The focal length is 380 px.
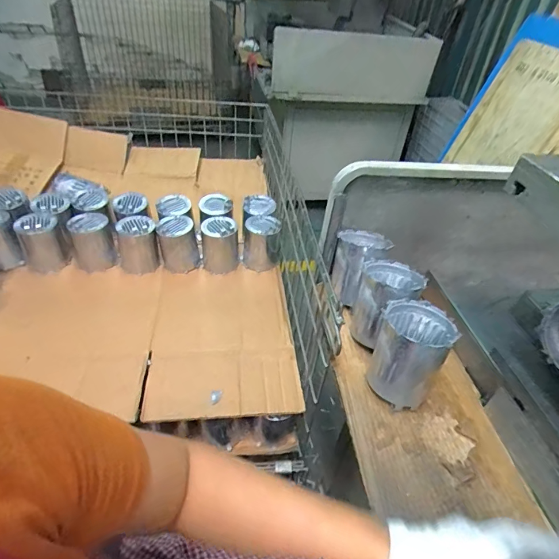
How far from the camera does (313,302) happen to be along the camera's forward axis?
0.688 m

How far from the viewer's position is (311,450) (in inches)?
50.11

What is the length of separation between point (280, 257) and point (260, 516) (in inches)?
26.84

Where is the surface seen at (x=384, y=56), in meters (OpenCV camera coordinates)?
(0.445, -0.944, 1.622)

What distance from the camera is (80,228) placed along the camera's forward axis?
869mm

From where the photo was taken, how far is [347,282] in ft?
2.134

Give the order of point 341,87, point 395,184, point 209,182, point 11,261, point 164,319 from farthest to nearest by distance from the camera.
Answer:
point 341,87 > point 209,182 > point 11,261 > point 164,319 > point 395,184

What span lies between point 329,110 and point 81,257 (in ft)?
4.388

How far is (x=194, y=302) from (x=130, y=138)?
691mm

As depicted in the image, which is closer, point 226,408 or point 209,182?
point 226,408

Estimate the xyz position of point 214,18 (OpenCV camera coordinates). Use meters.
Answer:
(-0.394, -1.591, 2.331)

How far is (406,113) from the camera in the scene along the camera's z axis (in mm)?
2005

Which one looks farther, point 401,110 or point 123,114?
point 401,110

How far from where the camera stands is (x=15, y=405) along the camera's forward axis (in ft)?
0.696

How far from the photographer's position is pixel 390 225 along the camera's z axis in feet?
2.344

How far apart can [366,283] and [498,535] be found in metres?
0.325

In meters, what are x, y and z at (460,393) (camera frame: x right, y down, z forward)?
(0.266, 0.167, 0.561)

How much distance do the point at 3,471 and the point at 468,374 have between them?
0.592m

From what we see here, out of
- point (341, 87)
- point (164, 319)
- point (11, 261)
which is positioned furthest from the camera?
point (341, 87)

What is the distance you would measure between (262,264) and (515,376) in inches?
24.31

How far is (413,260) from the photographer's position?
78.5 cm

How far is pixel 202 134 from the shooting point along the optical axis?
4.061 ft
